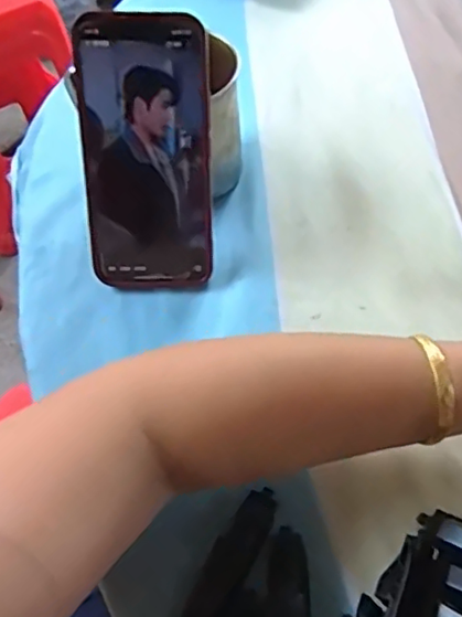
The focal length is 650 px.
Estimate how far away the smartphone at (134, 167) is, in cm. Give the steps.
Opposite edges: (139, 13), (146, 289)
Real span across the line of sight ~ 16.6 cm
Span in pixels = sqrt((146 - 139)**2 + (289 - 13)**2) = 276 px
Depth = focal length * real span / span in pixels = 650 * 16.6 / 276 = 39.1 cm
